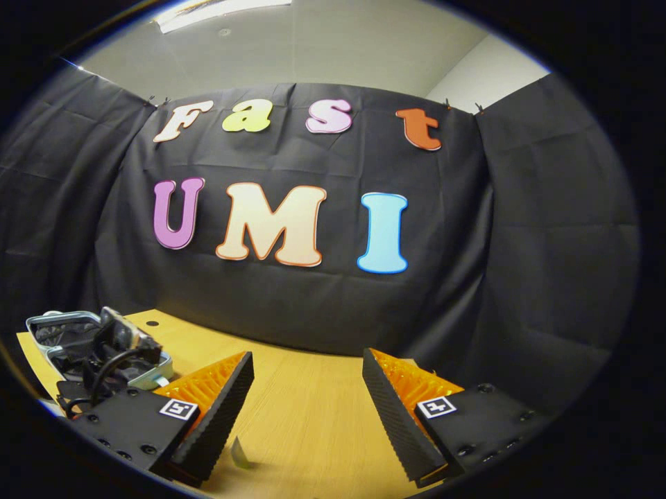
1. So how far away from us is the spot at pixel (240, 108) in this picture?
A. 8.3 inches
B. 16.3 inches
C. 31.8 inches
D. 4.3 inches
C.
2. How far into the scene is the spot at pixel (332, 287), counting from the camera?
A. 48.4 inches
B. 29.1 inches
B.
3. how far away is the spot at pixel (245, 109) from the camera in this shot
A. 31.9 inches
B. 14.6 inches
A.
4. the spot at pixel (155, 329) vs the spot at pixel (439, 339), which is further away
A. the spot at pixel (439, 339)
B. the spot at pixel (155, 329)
A.
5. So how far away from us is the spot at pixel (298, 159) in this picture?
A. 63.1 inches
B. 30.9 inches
B.
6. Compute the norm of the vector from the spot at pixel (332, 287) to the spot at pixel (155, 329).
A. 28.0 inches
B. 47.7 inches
A.
